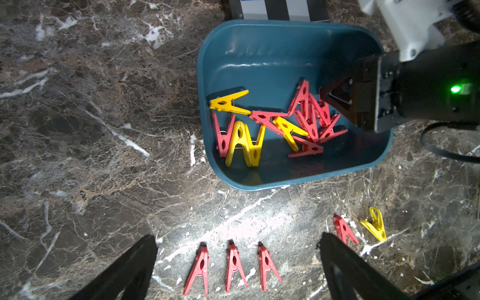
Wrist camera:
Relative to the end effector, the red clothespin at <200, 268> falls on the left.
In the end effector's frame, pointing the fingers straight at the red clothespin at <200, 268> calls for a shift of 4 cm to the left and 14 cm down.
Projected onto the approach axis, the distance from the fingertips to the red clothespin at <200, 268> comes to 6 cm.
